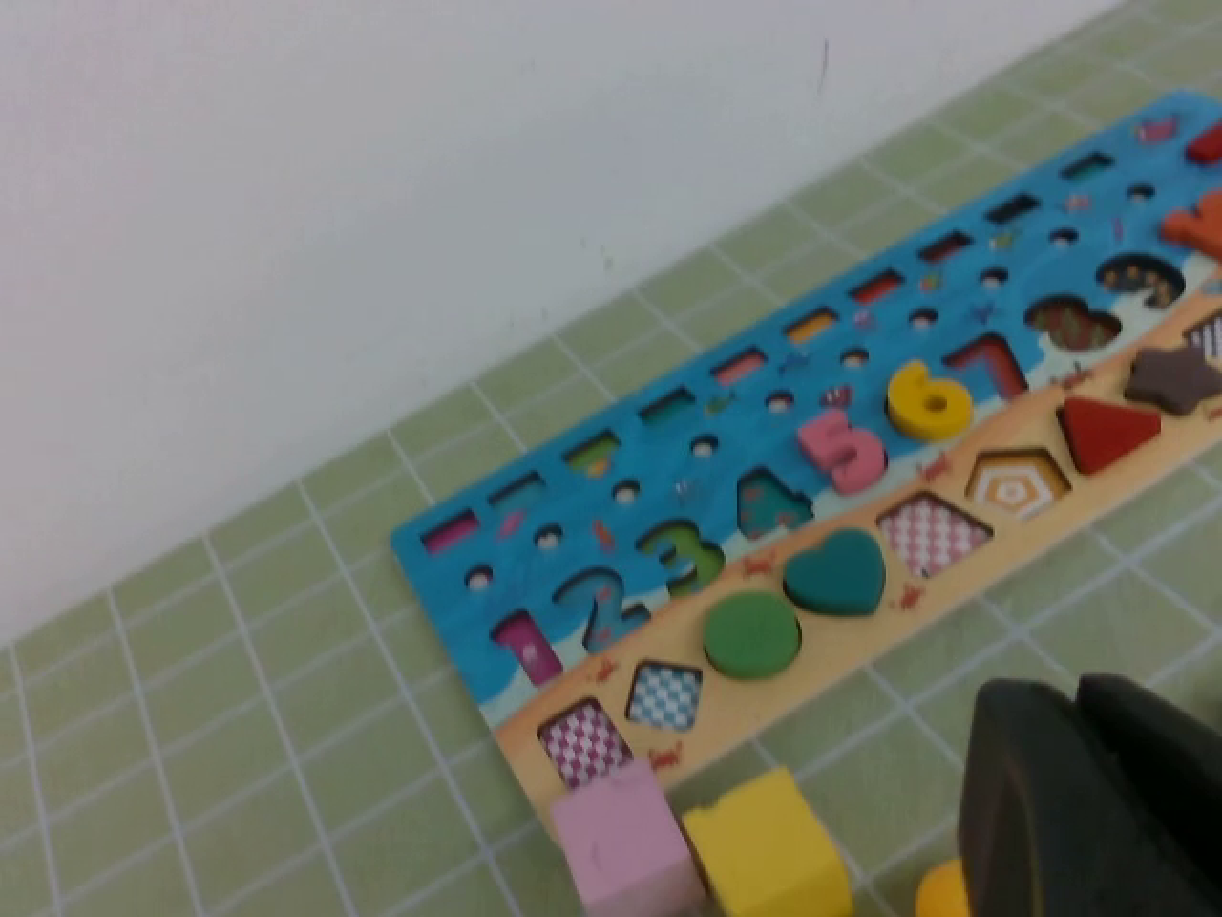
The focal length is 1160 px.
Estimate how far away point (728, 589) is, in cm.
45.6
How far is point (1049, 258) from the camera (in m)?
0.56
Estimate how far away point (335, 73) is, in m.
0.49
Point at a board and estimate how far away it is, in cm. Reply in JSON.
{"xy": [795, 478], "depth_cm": 49.4}
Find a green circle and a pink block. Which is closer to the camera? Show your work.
Green circle: pixel (753, 635), depth ≈ 42.6 cm
Pink block: pixel (621, 839), depth ≈ 35.7 cm
Depths: 35.7 < 42.6
Answer: pink block
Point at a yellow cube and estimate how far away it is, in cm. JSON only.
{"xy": [770, 860], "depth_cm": 34.1}
